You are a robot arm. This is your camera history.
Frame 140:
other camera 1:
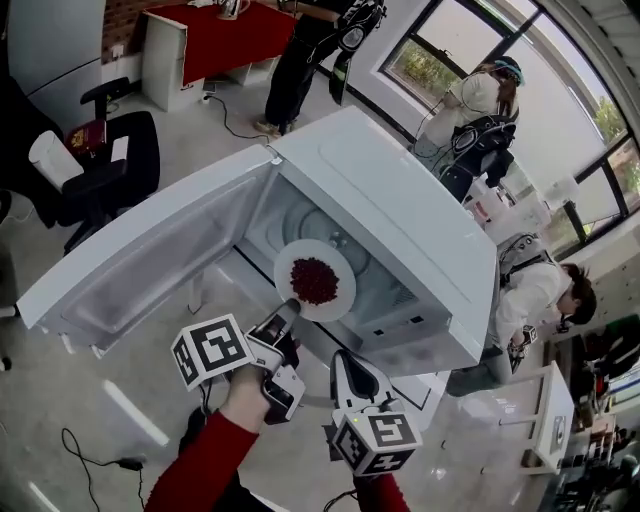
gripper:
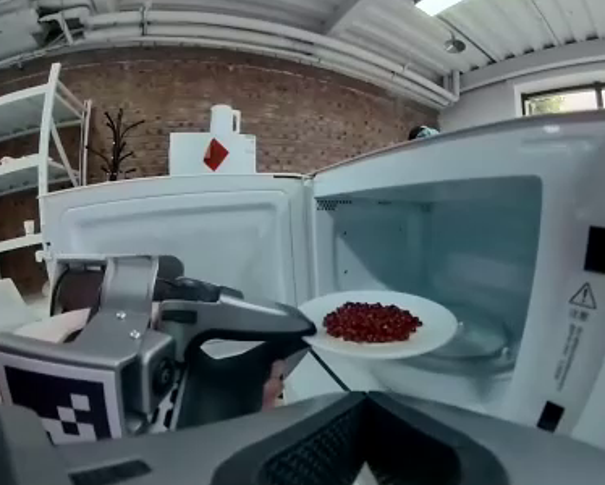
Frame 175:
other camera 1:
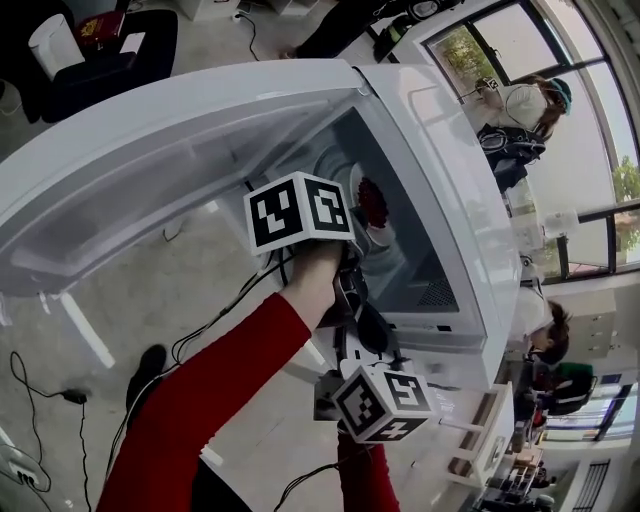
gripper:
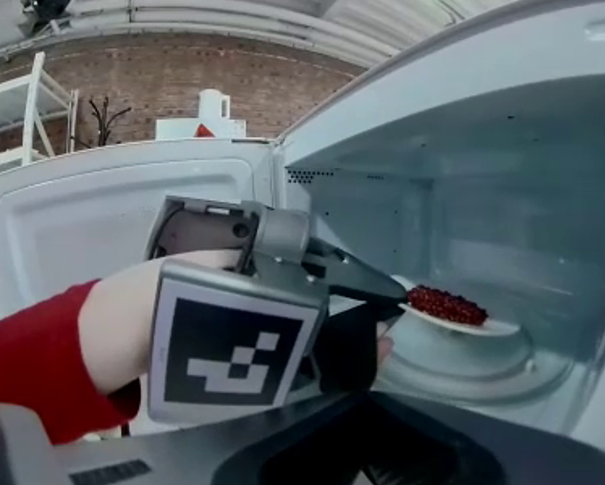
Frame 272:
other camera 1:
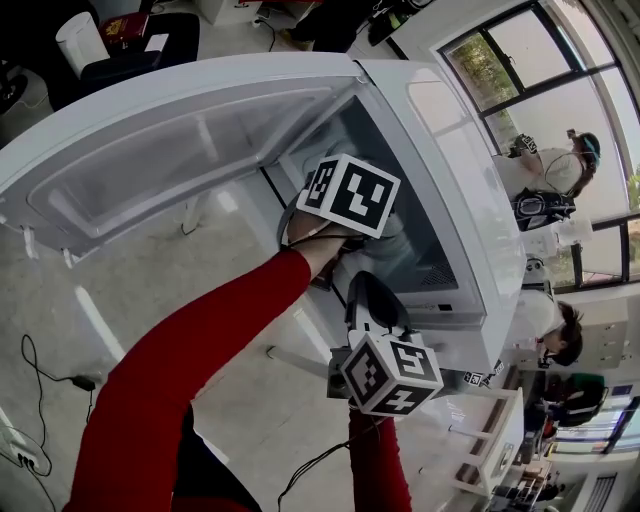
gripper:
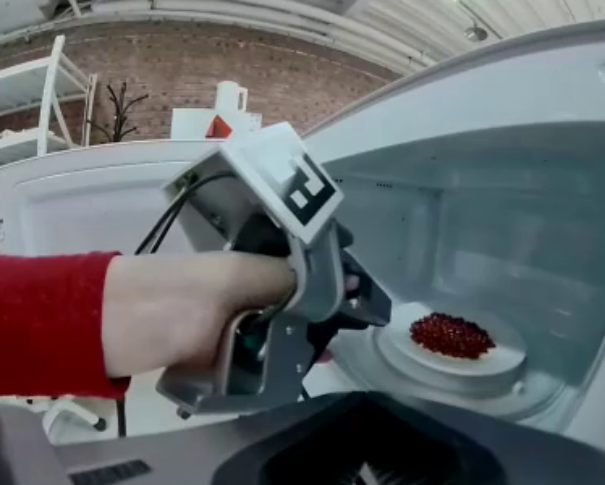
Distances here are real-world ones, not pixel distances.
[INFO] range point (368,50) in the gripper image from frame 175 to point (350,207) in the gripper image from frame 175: 6 ft.
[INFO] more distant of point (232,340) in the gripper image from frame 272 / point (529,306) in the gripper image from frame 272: Point (529,306) in the gripper image from frame 272.
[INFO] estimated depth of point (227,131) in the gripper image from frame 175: 4 ft.
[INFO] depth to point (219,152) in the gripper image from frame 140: 4 ft.
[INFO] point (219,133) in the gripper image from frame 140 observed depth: 4 ft.
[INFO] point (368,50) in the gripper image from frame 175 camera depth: 5 ft.
